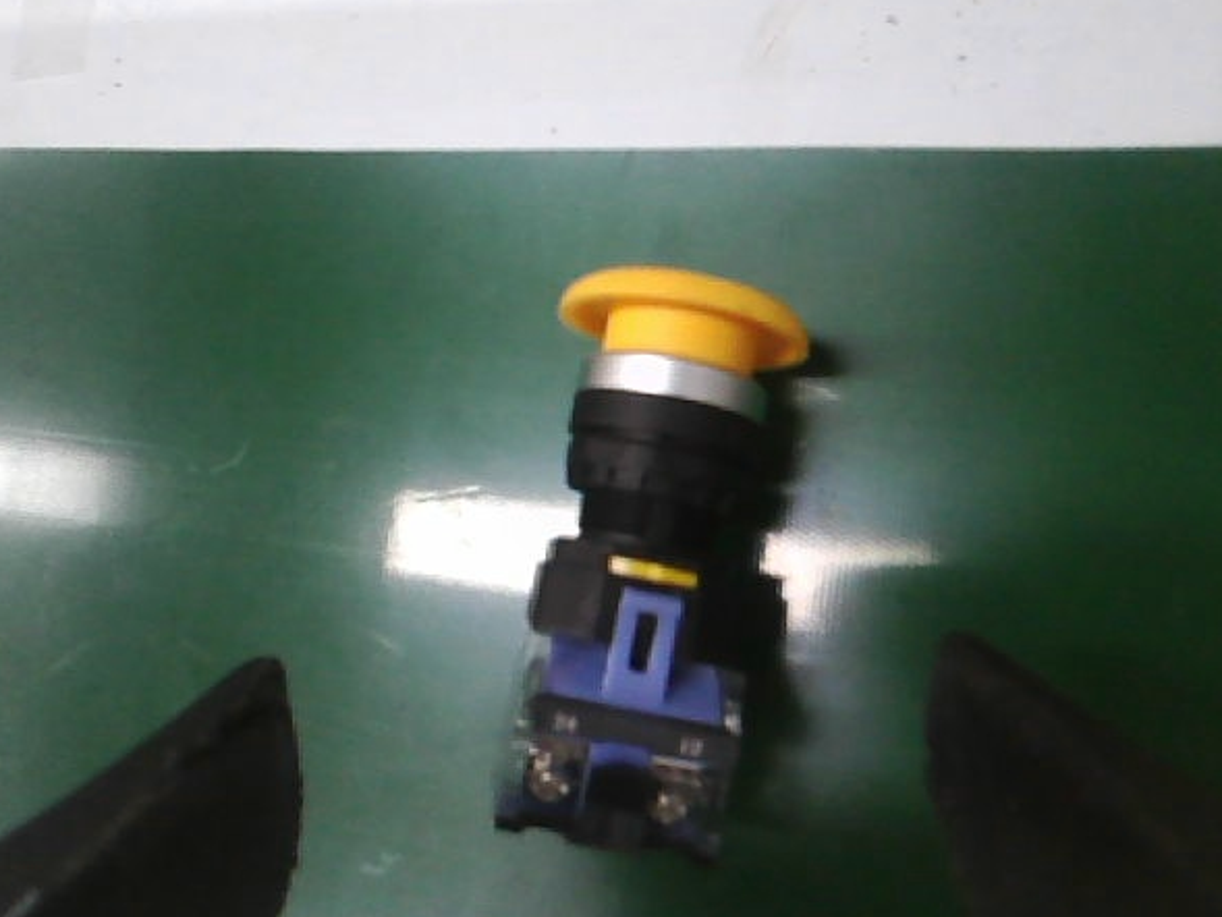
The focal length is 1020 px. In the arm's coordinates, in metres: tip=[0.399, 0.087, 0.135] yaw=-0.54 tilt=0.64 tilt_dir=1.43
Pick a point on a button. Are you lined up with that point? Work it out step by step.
Button: at (660, 575)
Where the gripper would land if lowered vertically: (670, 719)
Gap right in the picture ≈ -0.001 m
Gap up in the picture ≈ 0.018 m
Picture right, in the arm's axes = (cos(yaw), sin(yaw)) = (cos(-0.54), sin(-0.54)) = (0.858, -0.514)
Picture up, in the arm's axes = (-sin(yaw), cos(yaw)) = (0.514, 0.858)
Move = gap right × picture right + gap up × picture up = -0.001 × (0.858, -0.514) + 0.018 × (0.514, 0.858) = (0.008, 0.016) m
Target = tip + move = (0.399, 0.087) + (0.008, 0.016) = (0.407, 0.103) m
Distance to move = √(0.008² + 0.016²) = 0.018 m
Lined up (within 0.02 m)? 0.018 < 0.02, so yes
